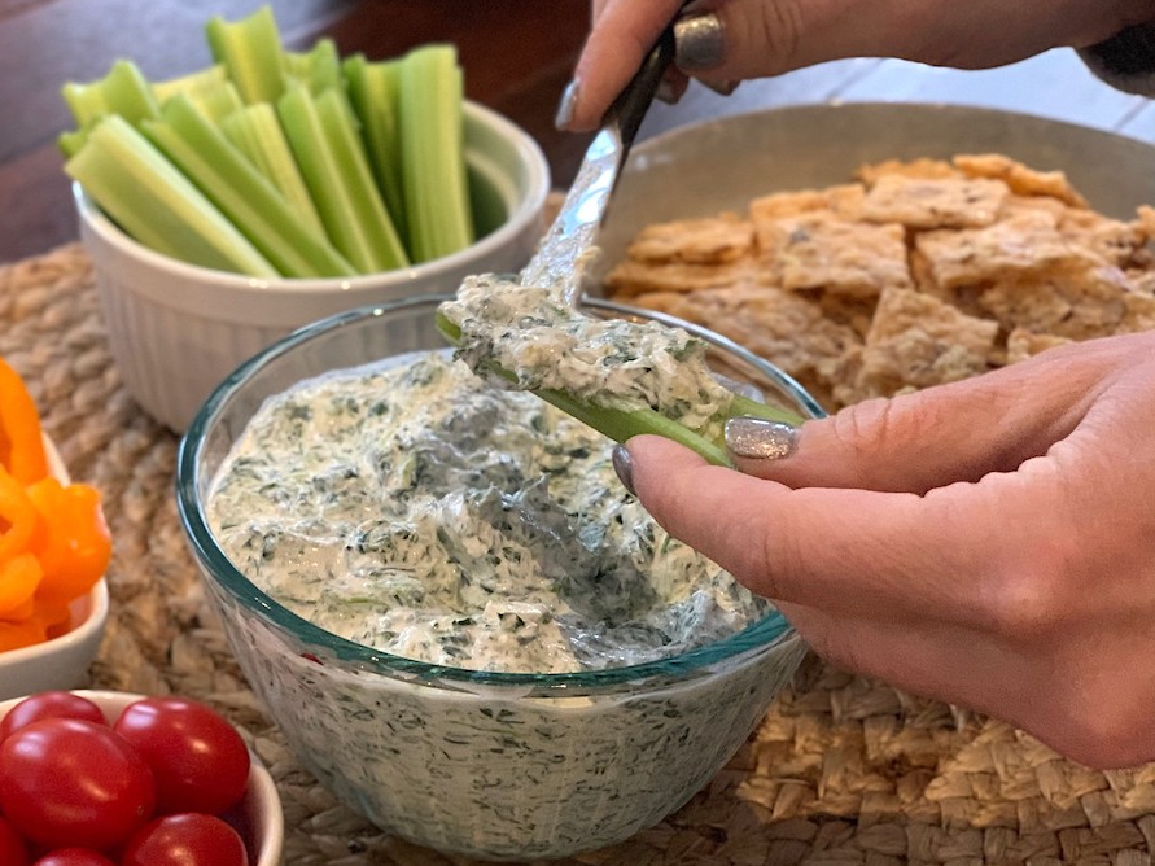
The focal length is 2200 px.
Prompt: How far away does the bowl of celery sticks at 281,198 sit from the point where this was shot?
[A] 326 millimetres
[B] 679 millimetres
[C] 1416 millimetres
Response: B

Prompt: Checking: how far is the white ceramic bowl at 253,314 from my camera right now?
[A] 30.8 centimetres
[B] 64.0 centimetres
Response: B

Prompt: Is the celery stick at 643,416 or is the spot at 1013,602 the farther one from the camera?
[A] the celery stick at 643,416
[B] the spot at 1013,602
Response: A

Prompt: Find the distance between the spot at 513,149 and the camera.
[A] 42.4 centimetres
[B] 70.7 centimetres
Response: B

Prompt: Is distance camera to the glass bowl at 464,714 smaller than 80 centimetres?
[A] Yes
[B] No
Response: A

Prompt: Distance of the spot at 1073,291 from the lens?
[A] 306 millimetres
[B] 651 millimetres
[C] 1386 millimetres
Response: B

